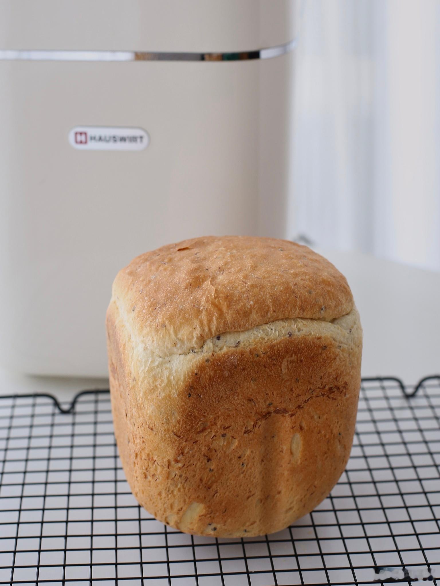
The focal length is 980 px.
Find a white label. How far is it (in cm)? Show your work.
Position in the image: (108, 138)
Endpoints: (68, 137), (149, 139)
Apparent size = √((149 − 68)² + (139 − 137)²) = 81 px
True size ≈ 5.2 cm
Distance = focal length × true size / apparent size = 980 × 5.2 / 81 = 62.9 cm
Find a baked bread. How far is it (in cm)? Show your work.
Position in the image: (233, 381)
Endpoints: (233, 236), (233, 536)
Apparent size = 536 − 236 = 300 px
True size ≈ 15.7 cm
Distance = focal length × true size / apparent size = 980 × 15.7 / 300 = 51.3 cm
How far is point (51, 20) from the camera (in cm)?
61.4
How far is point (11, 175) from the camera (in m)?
0.650
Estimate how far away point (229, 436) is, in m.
0.512
